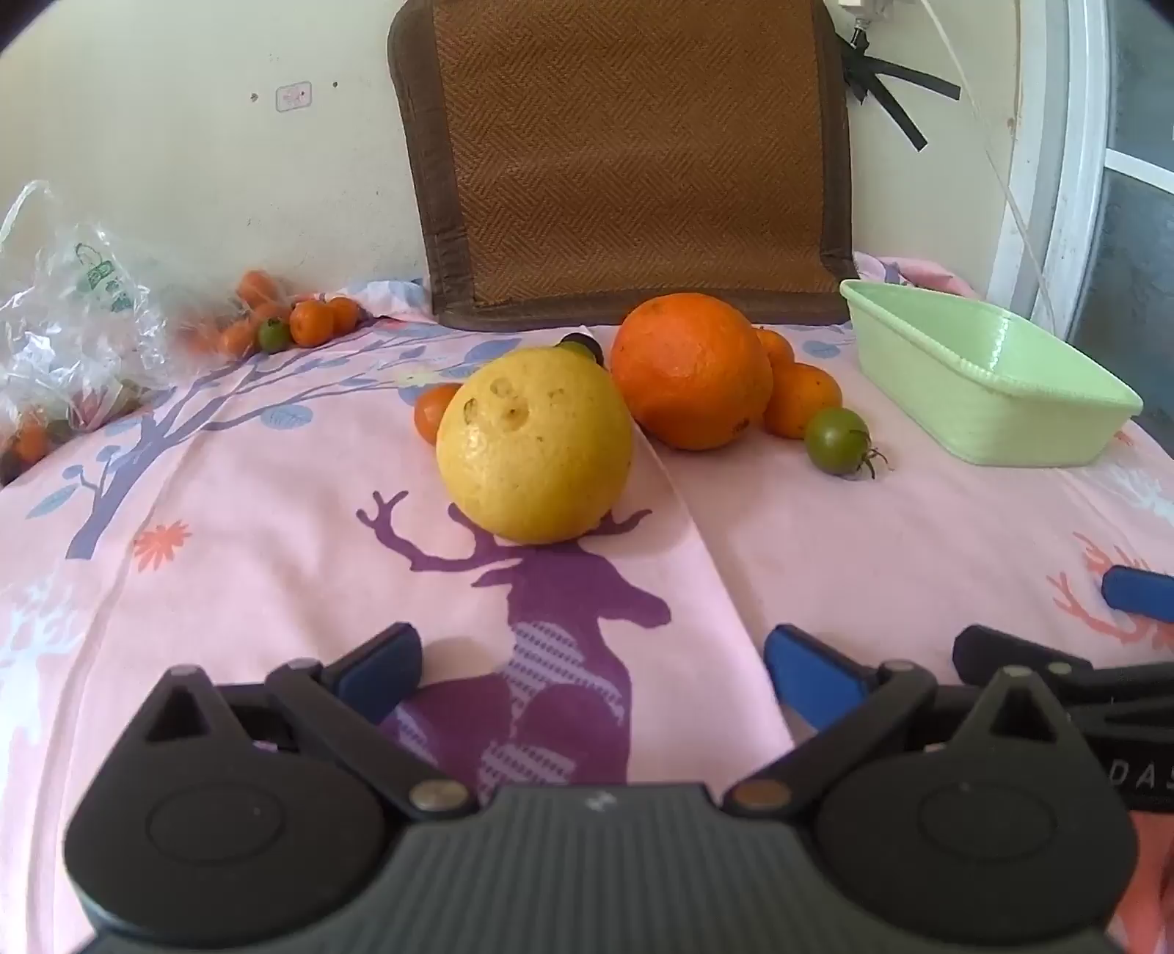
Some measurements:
Where, right or left, would the green tomato @ (x=837, y=442) be in a left-right mirrored copy of the picture?
left
Bucketing x into two bins where bin 0 is the right half, which does the part of the light green basket @ (x=1000, y=392) fall in, column 1 or column 0?
column 0
